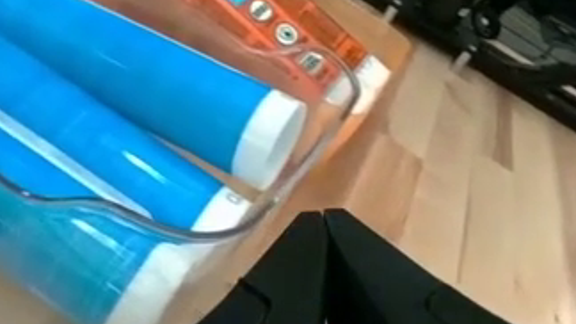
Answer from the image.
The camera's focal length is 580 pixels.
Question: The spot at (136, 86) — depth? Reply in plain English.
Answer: It's roughly 27.7 centimeters from the lens.

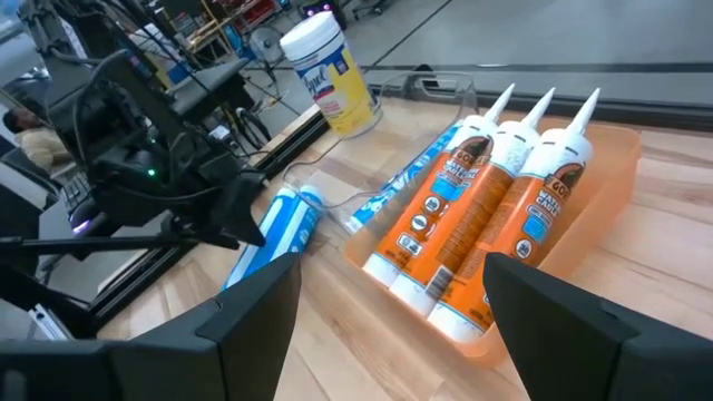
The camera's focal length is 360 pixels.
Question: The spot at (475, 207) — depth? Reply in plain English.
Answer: It's roughly 33.9 centimeters from the lens.

